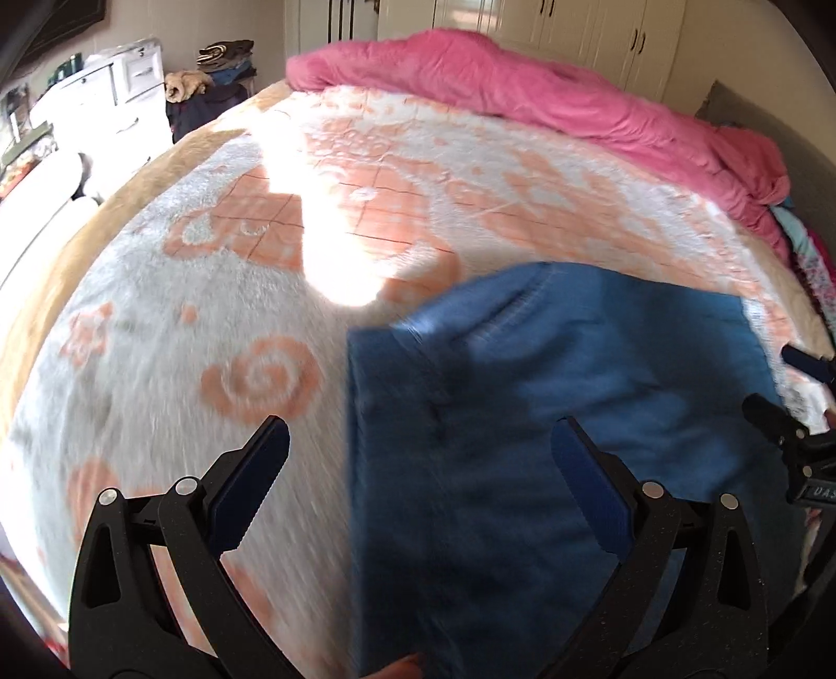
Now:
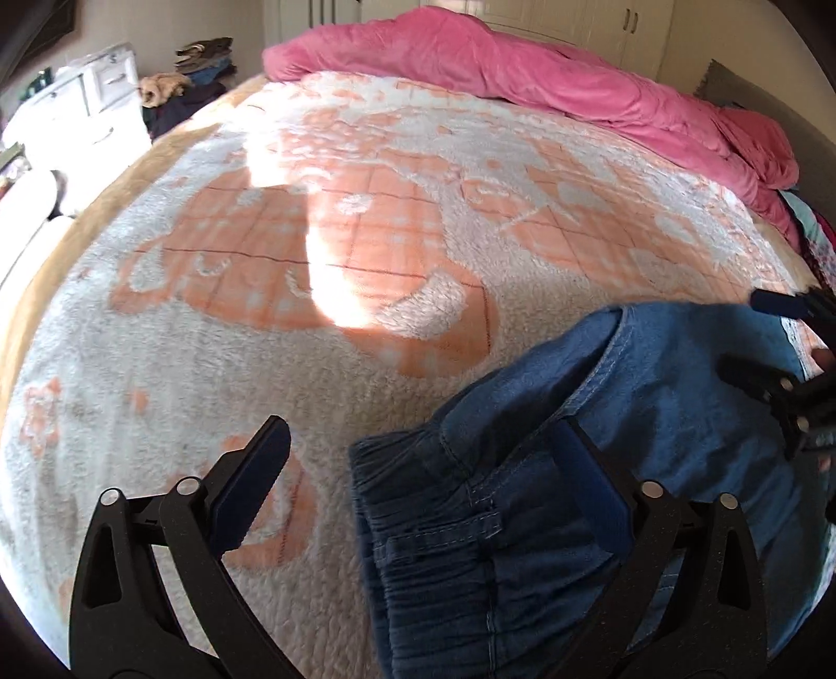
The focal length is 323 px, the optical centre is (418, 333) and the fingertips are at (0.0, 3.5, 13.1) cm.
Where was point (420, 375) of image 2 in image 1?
[401, 301]
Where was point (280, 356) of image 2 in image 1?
[304, 287]
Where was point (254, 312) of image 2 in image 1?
[286, 259]
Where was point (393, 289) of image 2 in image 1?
[387, 249]
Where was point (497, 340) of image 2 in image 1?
[457, 284]
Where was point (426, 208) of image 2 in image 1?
[417, 199]
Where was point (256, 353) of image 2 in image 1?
[287, 284]
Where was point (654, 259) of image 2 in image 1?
[609, 247]
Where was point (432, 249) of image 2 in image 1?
[419, 227]
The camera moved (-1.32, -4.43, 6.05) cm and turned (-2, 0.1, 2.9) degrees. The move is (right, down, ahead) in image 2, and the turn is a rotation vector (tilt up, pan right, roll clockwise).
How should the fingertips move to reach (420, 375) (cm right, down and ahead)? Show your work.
In image 1: (401, 301)
Lens distortion: small
Without the rotation = (401, 301) rotated by (2, -0.1, -2.9) degrees = (398, 290)
Parallax in y = 290 - 375 = -85 px
Pixels from centre = 290 - 333 = -43 px
Depth = (focal length * move down - pixels from centre * move ahead) / parallax = (323 * (-4.43) - (-43) * 6.05) / (-85) = (-1430.89 - (-260.15)) / (-85) = -1170.74 / (-85) = 13.8 cm
Right of the camera = (x - centre x) * depth / focal length = (420 - 418) * 13.8 / 323 = 0.1 cm
Down from the camera = (y - centre y) * depth / focal length = (375 - 333) * 13.8 / 323 = 1.8 cm
Offset = (right, down, depth) - fingertips = (0.1, 1.8, 13.8) - (0.0, 3.5, 13.1) = (0.1, -1.7, 0.7) cm
If I closed now, would that point be between the fingertips? maybe
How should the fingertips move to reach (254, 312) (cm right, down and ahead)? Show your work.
In image 1: (286, 259)
Lens distortion: too large to triangulate
Estimated depth ≈ 15.0 cm
Right of the camera ≈ -8.4 cm
Down from the camera ≈ -1.1 cm
Offset = (right, down, depth) - fingertips = (-8.4, -1.1, 15.0) - (0.0, 3.5, 13.1) = (-8.4, -4.6, 1.9) cm
If I closed now, would that point be between the fingertips? no
